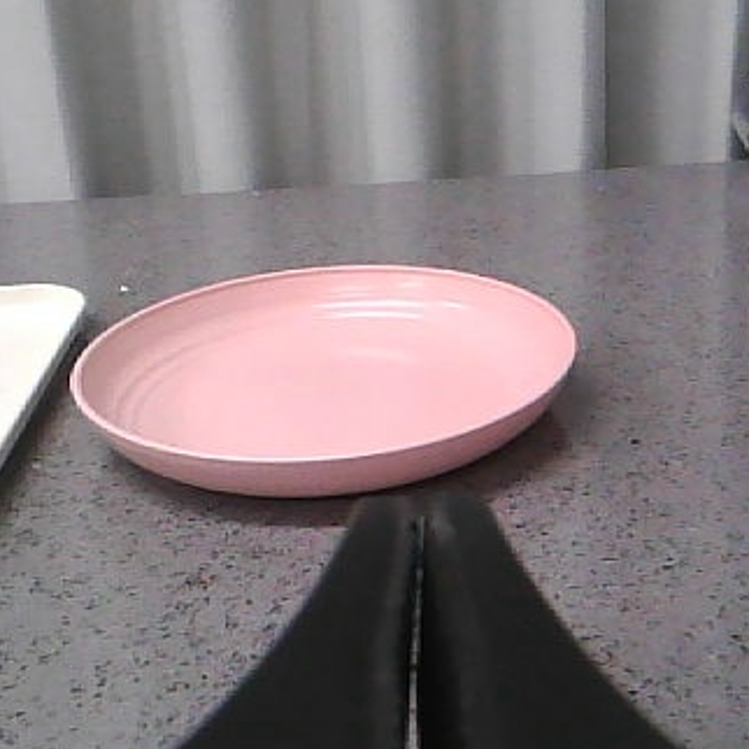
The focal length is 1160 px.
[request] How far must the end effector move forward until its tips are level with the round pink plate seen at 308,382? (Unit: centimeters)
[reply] Approximately 32.6 centimeters.
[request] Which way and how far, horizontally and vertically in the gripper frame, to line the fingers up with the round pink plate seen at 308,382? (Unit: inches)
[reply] Move the gripper 1.7 inches left and 5.2 inches down.
